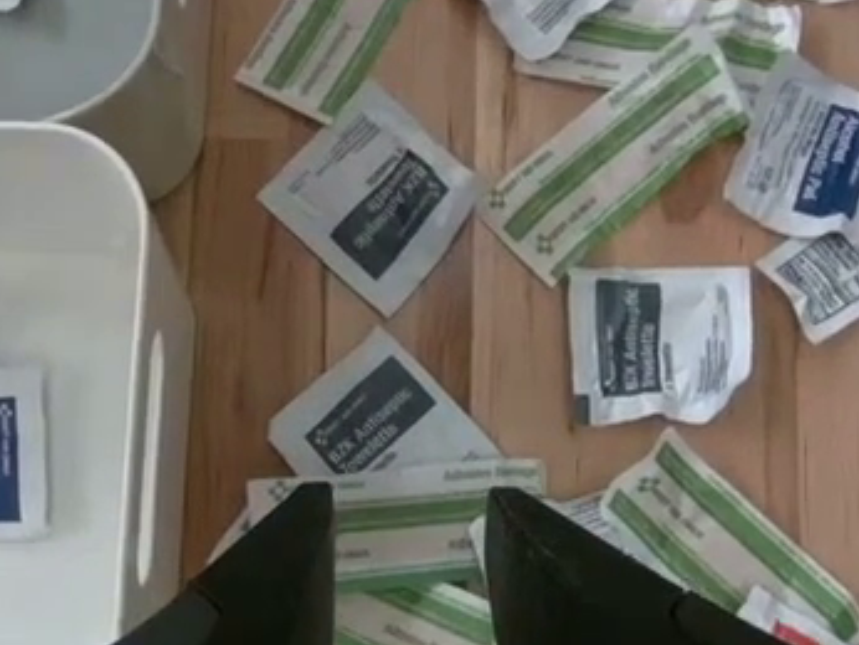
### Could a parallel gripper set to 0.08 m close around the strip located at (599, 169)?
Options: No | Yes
Yes

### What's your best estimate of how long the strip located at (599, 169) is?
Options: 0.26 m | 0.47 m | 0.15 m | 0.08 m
0.08 m

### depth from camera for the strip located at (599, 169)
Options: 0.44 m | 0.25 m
0.25 m

